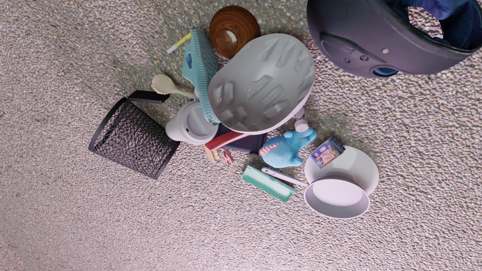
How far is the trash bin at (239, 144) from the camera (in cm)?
109.0
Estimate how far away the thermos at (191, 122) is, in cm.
109.1
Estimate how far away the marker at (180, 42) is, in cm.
102.2
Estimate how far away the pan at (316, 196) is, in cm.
108.4
